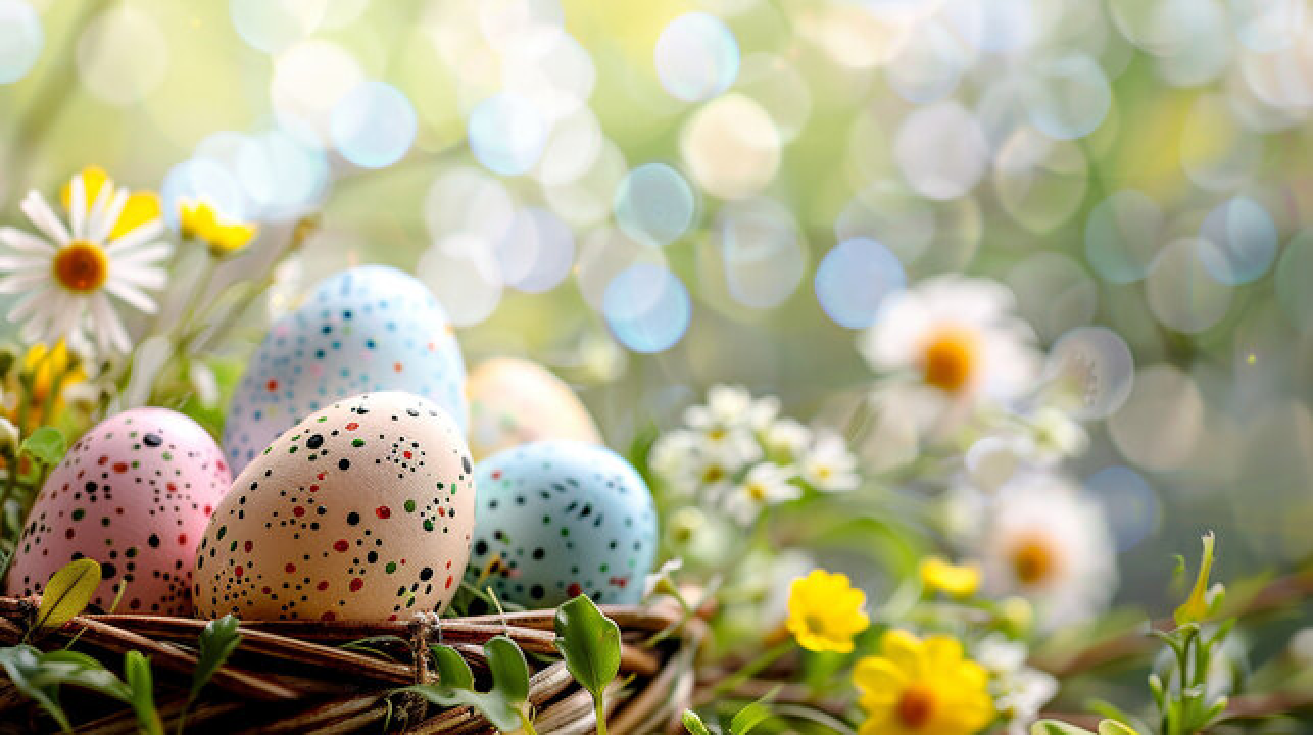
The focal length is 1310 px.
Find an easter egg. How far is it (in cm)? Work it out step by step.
Position in the image: (344, 517)
Opposite edges: (195, 595), (468, 454)
Span in the image = sqrt((468 - 195)**2 + (595 - 454)**2) = 307 px
True span ~ 5.3 cm
Distance = focal length * true span / span in the image = 1310 * 5.3 / 307 = 22.6 cm
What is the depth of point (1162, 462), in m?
0.520
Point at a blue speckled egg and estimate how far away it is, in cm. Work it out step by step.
Position in the image: (346, 356)
Opposite edges: (229, 407), (446, 313)
Span in the image = sqrt((446 - 229)**2 + (407 - 313)**2) = 236 px
True span ~ 4.8 cm
Distance = focal length * true span / span in the image = 1310 * 4.8 / 236 = 26.6 cm
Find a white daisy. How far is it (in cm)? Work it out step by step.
Position in the image: (954, 341)
Opposite edges: (872, 325), (1038, 358)
Span in the image = sqrt((1038 - 872)**2 + (358 - 325)**2) = 169 px
True span ~ 4.7 cm
Distance = focal length * true span / span in the image = 1310 * 4.7 / 169 = 36.4 cm
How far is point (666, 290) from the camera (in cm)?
55.1
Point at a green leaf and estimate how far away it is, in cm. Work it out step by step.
Position in the image: (589, 644)
Opposite edges: (574, 599), (601, 695)
Span in the image = sqrt((601 - 574)**2 + (695 - 599)**2) = 100 px
True span ~ 1.6 cm
Distance = focal length * true span / span in the image = 1310 * 1.6 / 100 = 21.0 cm
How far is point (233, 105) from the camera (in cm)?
48.2
